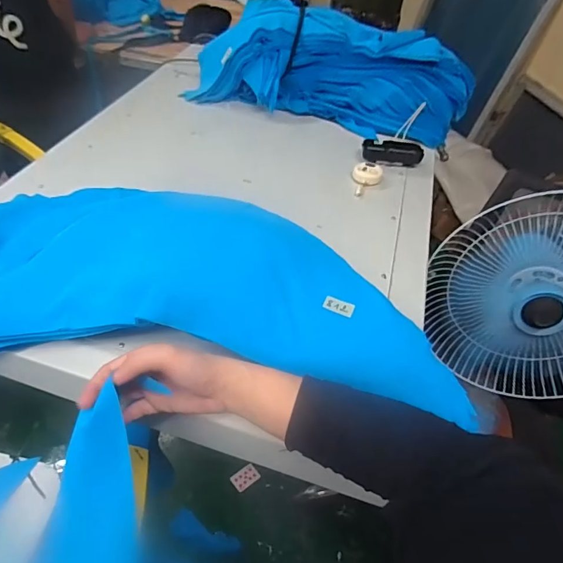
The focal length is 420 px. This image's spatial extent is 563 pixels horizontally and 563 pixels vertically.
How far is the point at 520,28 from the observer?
2328 millimetres

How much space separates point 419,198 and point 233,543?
1009mm

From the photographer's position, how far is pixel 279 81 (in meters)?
0.966

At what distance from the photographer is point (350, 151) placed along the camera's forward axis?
0.880 meters

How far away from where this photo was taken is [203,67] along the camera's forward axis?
1.009 meters

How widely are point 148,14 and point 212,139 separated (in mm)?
1307

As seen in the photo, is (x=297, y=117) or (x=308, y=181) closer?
(x=308, y=181)

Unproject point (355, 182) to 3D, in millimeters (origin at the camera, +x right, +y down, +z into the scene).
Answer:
(128, -171, 803)

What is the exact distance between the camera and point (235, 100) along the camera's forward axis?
3.350 ft

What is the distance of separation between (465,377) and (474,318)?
0.109 meters

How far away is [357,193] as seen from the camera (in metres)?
0.779

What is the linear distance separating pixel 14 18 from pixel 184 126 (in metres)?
0.844

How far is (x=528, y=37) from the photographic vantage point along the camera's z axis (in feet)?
7.500

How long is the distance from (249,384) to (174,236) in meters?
0.245

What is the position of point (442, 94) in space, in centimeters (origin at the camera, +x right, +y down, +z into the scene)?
(32.9, -37.9, 98.0)

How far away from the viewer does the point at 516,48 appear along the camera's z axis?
2.348 m

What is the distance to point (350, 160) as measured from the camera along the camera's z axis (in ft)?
2.829

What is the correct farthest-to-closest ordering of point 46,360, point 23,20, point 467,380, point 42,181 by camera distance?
point 23,20
point 467,380
point 42,181
point 46,360

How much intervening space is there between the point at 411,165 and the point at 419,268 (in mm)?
307

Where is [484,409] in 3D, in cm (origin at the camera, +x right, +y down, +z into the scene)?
(44.6, 29.0, 95.2)

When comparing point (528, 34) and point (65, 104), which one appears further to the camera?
point (528, 34)

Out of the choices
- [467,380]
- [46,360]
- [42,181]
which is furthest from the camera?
[467,380]
